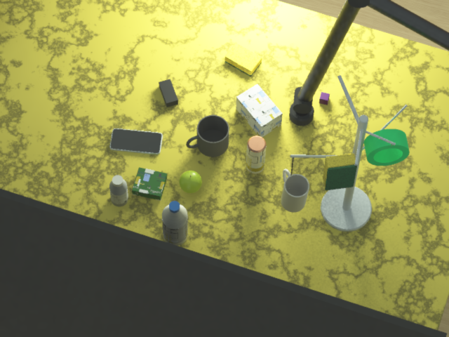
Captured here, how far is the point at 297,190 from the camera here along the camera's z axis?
4.038 m

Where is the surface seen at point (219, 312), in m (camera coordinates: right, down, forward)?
(-0.014, 0.376, 3.855)

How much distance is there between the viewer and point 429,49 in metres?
4.434

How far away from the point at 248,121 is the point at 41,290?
0.767 m

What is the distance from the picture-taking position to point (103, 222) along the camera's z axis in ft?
12.002

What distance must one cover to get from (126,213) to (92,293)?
0.850 ft

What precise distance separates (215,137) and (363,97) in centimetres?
45.8

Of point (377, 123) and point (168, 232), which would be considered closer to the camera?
point (168, 232)

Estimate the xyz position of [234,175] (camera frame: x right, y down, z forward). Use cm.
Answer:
(2.9, 1.9, 422.2)

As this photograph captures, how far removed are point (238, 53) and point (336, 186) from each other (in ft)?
2.415

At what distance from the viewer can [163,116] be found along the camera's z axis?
14.137ft

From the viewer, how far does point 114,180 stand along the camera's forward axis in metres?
4.078

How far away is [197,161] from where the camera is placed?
13.912ft

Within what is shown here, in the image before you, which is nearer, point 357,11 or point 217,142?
point 357,11

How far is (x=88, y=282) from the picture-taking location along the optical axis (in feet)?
13.077

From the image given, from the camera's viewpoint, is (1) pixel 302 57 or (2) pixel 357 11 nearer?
(2) pixel 357 11

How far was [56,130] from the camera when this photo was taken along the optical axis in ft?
14.049
